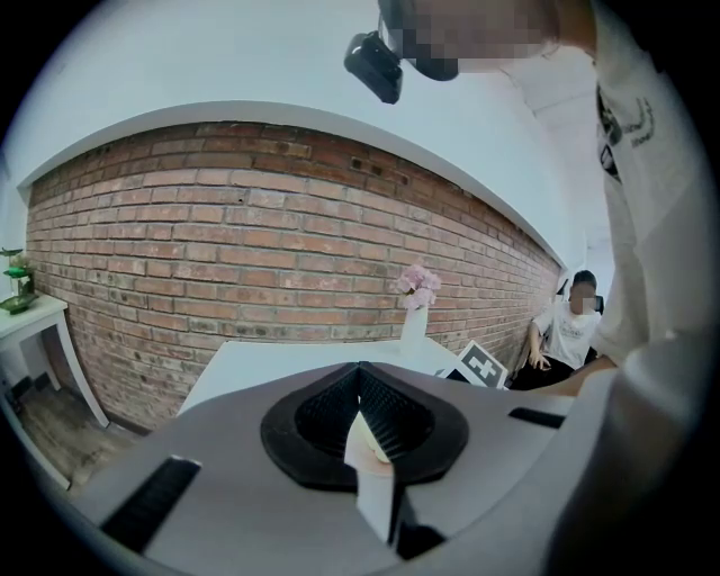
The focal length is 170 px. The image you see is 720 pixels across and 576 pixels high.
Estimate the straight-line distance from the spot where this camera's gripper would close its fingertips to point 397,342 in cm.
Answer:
59.3

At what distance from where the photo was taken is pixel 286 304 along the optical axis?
0.505 metres

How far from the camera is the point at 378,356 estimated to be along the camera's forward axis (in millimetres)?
544

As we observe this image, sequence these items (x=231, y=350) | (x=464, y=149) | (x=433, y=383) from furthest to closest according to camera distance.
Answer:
(x=464, y=149) → (x=231, y=350) → (x=433, y=383)

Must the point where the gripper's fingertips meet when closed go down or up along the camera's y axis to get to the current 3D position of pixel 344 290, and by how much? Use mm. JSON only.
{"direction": "up", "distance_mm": 35}

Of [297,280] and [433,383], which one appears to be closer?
[433,383]

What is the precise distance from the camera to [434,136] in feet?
1.375

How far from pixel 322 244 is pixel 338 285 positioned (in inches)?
5.49

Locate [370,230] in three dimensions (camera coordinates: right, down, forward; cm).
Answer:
(3.7, -18.7, 55.6)

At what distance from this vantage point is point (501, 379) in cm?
15.1

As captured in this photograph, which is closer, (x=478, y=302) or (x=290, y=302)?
(x=290, y=302)

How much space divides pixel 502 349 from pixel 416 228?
4.257 ft

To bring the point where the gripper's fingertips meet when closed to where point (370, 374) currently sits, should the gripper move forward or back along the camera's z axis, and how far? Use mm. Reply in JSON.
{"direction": "back", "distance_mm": 18}

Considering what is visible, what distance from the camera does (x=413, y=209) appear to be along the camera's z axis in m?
0.597

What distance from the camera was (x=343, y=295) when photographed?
56.4 cm

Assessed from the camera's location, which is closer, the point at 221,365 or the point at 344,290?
the point at 221,365

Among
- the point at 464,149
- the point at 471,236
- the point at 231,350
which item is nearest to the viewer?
the point at 231,350

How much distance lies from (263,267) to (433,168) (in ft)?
2.204

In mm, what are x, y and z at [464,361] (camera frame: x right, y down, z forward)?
(116, 85, 162)

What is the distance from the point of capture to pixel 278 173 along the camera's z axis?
425 millimetres

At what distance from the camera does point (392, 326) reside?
2.148 ft

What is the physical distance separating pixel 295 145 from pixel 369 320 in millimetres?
640

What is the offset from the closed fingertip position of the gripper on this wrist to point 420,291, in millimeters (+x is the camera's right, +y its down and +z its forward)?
(162, -35, 350)

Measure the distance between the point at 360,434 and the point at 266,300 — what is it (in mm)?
434

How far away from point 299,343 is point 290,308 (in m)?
0.128

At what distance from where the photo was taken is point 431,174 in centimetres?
59.5

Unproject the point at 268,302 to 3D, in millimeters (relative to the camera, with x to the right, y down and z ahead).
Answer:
(-281, 52, 485)
